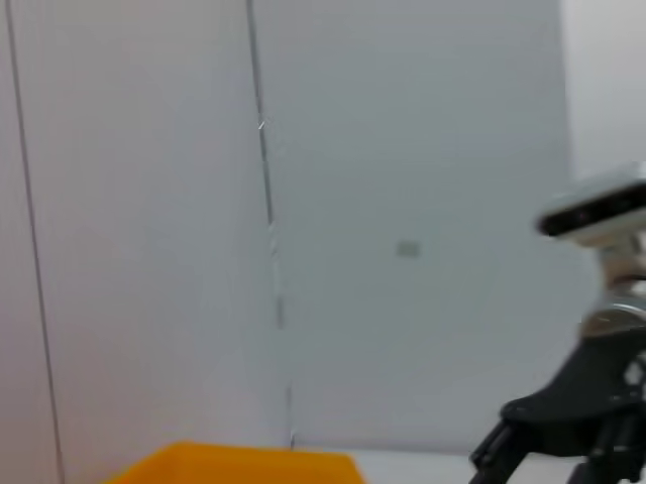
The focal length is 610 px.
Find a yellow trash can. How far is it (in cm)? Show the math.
Location: (185, 463)
Edges: (139, 463), (352, 463)
Apparent size = 352 − 139 = 213 px
Real size ≈ 18.6 cm
Depth = focal length × real size / apparent size = 610 × 18.6 / 213 = 53.3 cm
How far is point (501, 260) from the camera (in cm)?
75.0
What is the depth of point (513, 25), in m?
0.72
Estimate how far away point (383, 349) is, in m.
0.82
